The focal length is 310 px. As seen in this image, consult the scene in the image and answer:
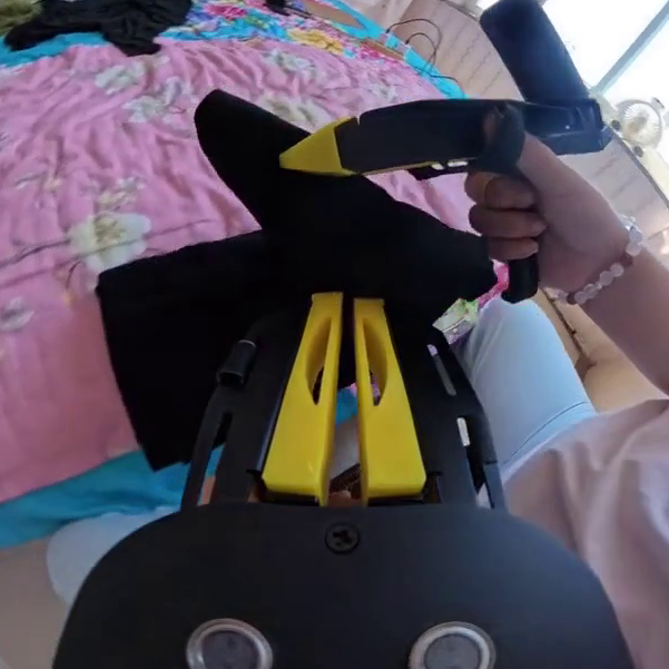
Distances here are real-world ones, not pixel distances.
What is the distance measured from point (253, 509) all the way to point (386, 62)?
144.2 centimetres

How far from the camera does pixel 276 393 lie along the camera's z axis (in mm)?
84

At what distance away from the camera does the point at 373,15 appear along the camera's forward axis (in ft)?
4.578

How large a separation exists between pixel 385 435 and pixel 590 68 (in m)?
2.387

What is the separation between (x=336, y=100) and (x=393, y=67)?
1.991 feet

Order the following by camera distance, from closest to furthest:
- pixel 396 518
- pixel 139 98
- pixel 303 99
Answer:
1. pixel 396 518
2. pixel 139 98
3. pixel 303 99

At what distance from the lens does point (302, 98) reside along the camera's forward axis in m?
0.597

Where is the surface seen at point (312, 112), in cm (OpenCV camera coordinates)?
(-5.6, -48.4, 58.2)

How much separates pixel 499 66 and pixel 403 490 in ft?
7.480

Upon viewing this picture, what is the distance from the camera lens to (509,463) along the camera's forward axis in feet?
1.256

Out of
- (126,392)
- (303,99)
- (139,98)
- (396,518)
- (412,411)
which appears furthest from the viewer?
(303,99)

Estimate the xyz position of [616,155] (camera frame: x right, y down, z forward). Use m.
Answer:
(1.524, -0.913, 1.070)

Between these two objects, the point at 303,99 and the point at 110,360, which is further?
the point at 303,99

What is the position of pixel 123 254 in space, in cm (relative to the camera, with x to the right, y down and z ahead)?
(-25.5, -8.7, 32.1)

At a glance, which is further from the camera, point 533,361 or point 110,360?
point 533,361

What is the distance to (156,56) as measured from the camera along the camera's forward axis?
466 mm

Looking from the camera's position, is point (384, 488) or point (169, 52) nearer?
point (384, 488)

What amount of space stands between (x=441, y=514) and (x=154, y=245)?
40.1 centimetres

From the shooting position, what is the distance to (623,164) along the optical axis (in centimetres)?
106.0

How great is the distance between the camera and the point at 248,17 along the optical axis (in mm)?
730

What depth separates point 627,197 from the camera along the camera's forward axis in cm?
111.8

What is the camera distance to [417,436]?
74 millimetres

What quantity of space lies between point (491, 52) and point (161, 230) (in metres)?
2.196
